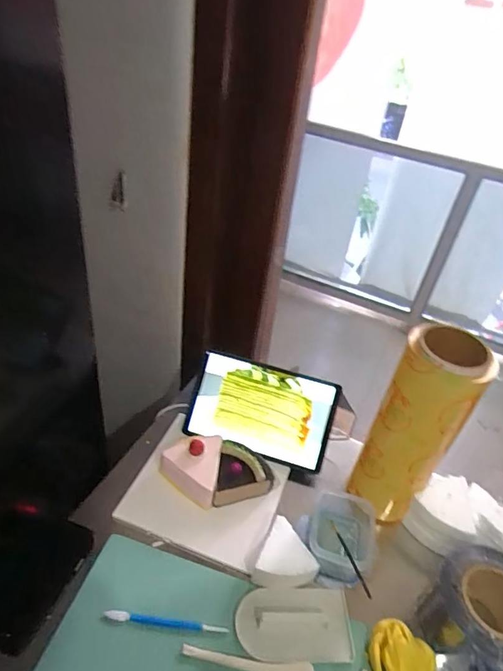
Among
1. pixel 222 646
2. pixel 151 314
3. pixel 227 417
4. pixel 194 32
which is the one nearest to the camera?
pixel 222 646

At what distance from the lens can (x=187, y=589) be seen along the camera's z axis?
0.578 metres

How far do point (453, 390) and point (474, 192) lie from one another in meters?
1.517

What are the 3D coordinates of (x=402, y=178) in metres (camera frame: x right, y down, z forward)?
(0.616, -0.641, 1.852)

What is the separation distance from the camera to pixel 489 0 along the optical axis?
148.1cm

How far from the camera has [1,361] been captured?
787 mm

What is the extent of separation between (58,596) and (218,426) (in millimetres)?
312

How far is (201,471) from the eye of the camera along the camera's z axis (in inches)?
25.81

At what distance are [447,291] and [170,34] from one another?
1675mm

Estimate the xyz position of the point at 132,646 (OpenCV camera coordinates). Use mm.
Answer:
(-137, 359, 524)

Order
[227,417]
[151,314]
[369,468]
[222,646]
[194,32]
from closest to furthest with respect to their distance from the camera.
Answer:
[222,646], [369,468], [227,417], [194,32], [151,314]

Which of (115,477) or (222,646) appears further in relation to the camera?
(115,477)

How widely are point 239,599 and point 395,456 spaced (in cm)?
27.3

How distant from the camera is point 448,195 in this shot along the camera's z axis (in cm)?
181.2

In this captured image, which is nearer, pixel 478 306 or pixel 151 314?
pixel 151 314

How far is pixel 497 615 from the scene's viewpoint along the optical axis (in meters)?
0.590

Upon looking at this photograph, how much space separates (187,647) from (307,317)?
183.0 cm

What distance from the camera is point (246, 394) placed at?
0.749m

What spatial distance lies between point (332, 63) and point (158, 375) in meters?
1.480

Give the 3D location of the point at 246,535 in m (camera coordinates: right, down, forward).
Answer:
(-0.007, 0.283, 0.642)

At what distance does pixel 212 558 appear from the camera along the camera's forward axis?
61.5 cm

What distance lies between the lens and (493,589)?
60.6 cm

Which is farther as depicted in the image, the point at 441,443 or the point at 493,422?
the point at 493,422
